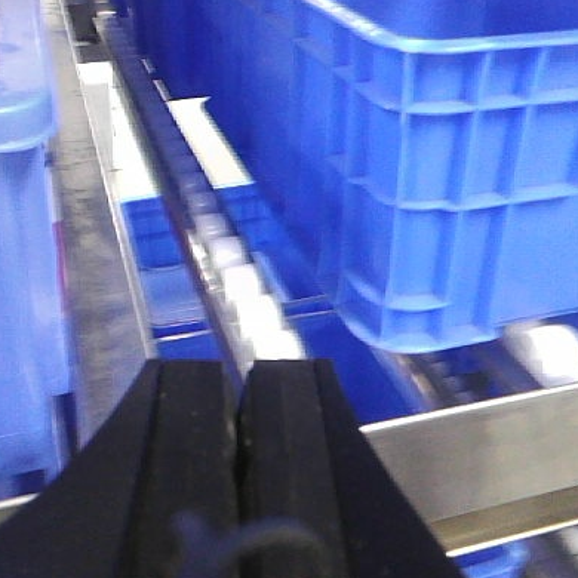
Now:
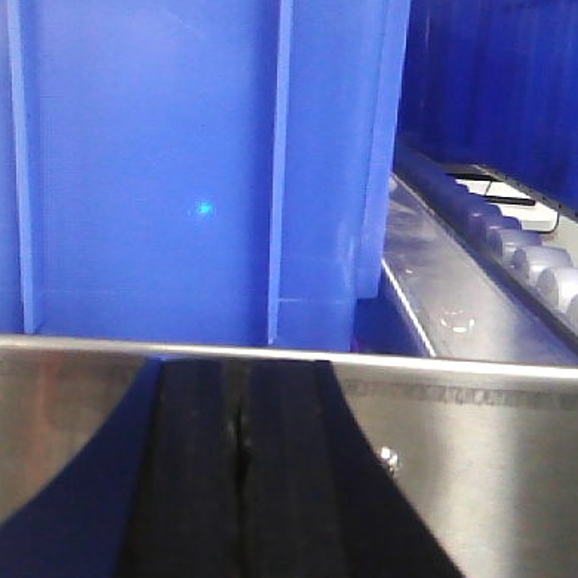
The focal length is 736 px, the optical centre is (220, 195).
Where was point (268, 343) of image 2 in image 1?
[3, 477]
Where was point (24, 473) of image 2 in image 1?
out of view
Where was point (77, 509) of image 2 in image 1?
on the gripper
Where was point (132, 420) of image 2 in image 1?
on the gripper
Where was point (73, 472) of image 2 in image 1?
on the gripper
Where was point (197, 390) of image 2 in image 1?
on the gripper
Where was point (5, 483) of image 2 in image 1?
out of view
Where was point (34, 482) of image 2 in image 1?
out of view
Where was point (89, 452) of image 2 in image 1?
on the gripper
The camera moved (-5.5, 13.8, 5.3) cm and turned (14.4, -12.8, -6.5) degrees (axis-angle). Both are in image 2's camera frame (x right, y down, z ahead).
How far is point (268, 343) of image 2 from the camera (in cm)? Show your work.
Same point in image 1: (3, 477)
Lens distortion: small
Corrected for the turn = (3, 477) rotated by (-14.4, 12.8, 6.5) degrees = (113, 676)
Disparity in y = 676 - 343 = 333 px
Pixels from centre = 676 - 195 = 481 px
Depth = (focal length · move down - pixels from centre · move ahead) / disparity = (736 · 13.8 - 481 · 5.3) / 333 = (10156.8 - 2549.3) / 333 = 7607.5 / 333 = 22.8 cm
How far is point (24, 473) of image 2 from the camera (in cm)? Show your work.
Same point in image 1: out of view, so can't triangulate
Depth by eye ≈ 19.4 cm
